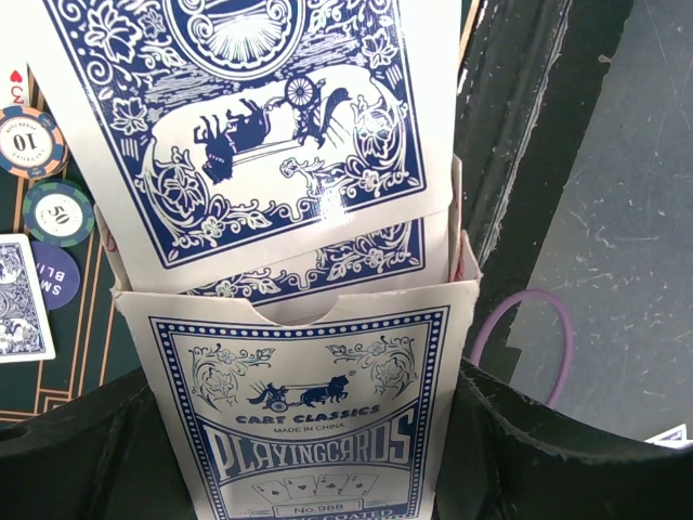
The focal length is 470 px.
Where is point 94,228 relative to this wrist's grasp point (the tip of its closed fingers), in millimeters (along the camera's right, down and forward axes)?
(-154, -46, 150)

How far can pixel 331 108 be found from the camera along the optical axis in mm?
78

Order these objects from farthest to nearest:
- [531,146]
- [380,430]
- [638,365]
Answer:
[638,365], [531,146], [380,430]

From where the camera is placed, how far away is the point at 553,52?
335 millimetres

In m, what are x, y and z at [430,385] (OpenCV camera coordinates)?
(0.017, 0.025, 0.095)

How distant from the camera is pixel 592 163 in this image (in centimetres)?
36.6

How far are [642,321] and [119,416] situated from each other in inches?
18.23

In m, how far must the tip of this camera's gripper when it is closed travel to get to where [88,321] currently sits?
0.238

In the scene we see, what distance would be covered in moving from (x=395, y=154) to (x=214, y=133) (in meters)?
0.031

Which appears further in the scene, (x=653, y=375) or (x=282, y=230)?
(x=653, y=375)

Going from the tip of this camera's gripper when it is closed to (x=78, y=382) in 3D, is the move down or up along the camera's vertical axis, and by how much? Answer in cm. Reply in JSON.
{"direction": "down", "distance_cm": 6.2}

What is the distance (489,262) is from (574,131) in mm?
118

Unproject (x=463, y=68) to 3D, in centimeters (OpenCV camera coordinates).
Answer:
(8.2, -13.4, 32.7)

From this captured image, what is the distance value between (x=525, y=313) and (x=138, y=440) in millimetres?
361

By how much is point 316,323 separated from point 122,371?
30.2 cm

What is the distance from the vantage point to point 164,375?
0.291 feet

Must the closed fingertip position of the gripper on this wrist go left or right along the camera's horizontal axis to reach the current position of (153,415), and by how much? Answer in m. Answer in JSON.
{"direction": "left", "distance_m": 0.029}

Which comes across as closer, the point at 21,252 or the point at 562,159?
the point at 21,252

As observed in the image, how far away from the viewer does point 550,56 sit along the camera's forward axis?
1.099 ft

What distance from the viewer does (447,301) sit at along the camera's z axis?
3.26 inches

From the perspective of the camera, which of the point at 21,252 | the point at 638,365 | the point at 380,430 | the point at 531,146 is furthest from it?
the point at 638,365

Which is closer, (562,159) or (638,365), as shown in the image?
(562,159)

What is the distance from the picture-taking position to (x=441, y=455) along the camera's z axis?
0.033 metres

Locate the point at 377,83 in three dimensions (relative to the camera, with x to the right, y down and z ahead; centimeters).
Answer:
(0.5, -3.0, 7.9)

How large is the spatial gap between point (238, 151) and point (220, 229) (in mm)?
14

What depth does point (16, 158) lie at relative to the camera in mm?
264

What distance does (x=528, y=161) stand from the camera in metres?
0.354
